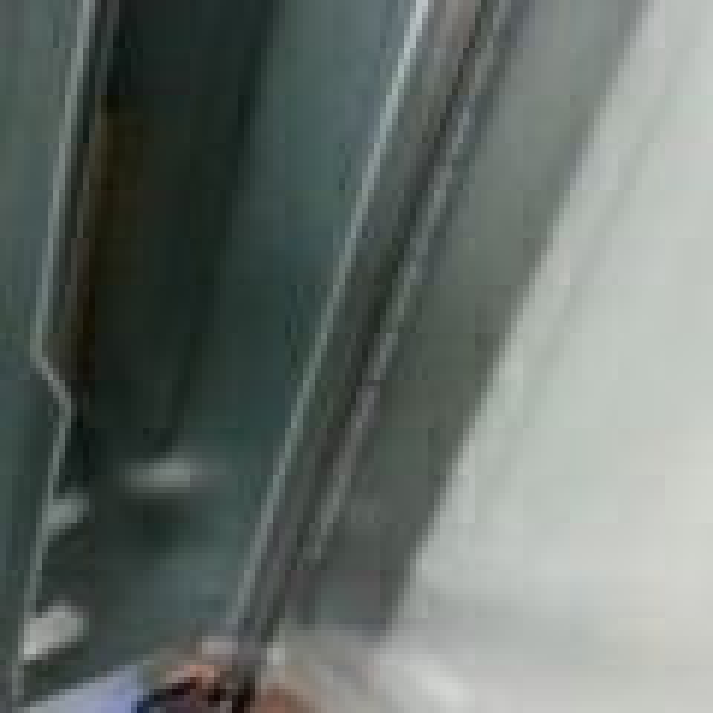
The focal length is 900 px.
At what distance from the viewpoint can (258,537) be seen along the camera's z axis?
0.800 ft

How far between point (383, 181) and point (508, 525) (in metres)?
0.09

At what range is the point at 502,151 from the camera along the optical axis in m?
0.20

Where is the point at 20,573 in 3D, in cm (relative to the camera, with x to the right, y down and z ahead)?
(-7.9, 4.1, 19.7)

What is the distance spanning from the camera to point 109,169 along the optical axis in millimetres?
258

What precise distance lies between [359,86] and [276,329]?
6.3 centimetres

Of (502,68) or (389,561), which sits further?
(389,561)

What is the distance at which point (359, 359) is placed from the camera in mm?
219

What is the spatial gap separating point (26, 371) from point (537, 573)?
126 millimetres

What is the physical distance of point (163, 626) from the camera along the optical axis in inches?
9.82

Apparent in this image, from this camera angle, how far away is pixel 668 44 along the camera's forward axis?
17.7cm

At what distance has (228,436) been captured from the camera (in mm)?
246

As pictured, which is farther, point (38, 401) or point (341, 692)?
point (341, 692)

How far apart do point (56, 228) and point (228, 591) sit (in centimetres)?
13.2

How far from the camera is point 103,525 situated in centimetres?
27.2

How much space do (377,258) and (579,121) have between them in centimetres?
5.3

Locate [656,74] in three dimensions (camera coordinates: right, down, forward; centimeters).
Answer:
(5.4, -6.1, 18.0)

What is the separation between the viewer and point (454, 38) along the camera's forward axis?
0.620ft

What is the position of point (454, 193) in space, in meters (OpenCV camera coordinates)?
(0.016, -0.044, 0.209)

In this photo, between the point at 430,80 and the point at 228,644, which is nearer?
the point at 430,80

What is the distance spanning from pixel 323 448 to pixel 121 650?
76 mm
